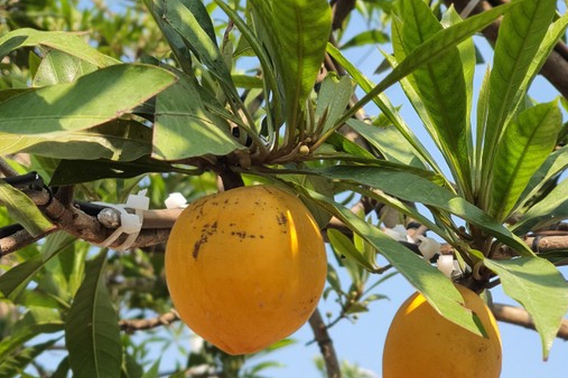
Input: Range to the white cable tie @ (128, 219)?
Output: 82.4 cm
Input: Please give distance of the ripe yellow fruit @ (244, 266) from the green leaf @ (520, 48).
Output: 19.7 cm
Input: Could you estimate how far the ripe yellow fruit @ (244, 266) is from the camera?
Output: 72.6 cm
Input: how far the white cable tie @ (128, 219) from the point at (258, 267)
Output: 12.4 cm
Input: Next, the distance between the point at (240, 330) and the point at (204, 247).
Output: 4.8 cm
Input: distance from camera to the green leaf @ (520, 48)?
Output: 76.7 cm
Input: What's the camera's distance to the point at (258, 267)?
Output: 72.6 cm
